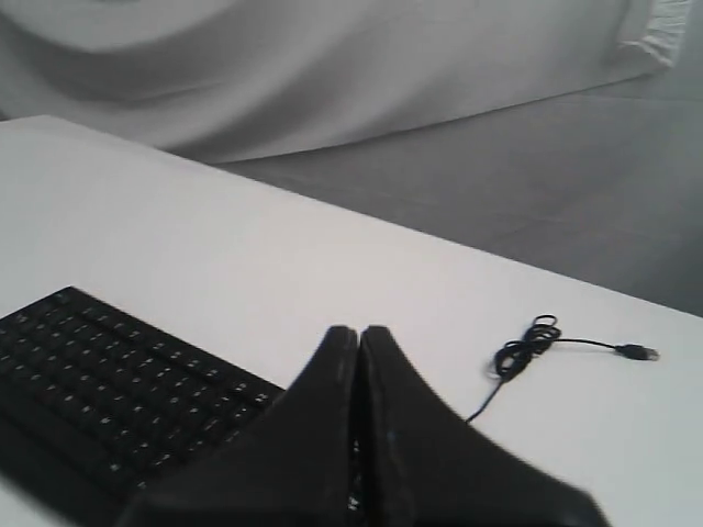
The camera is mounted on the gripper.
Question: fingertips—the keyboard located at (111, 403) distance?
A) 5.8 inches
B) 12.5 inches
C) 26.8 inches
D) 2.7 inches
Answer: B

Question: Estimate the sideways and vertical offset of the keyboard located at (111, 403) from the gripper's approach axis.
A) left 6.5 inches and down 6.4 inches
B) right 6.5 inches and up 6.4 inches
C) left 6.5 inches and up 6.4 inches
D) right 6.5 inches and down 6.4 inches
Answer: A

